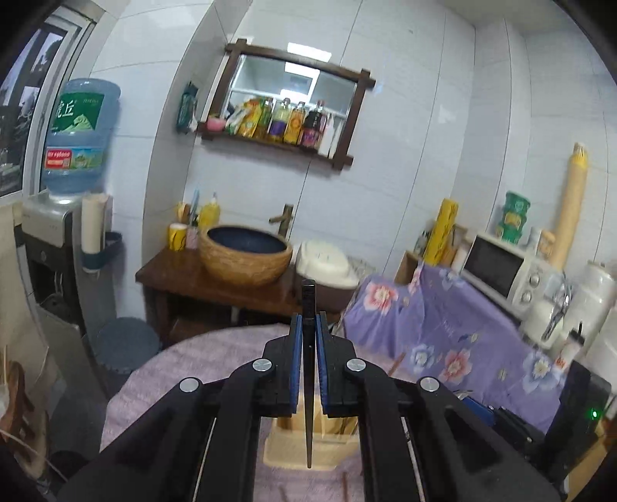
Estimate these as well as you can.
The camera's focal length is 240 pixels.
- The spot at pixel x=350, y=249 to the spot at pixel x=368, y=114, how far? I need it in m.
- around 0.749 meters
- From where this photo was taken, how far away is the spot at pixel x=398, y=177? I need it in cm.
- around 118.8 centimeters
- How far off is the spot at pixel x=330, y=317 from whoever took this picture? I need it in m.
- around 0.856 meters
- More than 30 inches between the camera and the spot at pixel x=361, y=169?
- yes
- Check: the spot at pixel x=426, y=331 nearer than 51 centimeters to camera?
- no
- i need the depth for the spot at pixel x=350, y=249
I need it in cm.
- around 130.2 centimeters
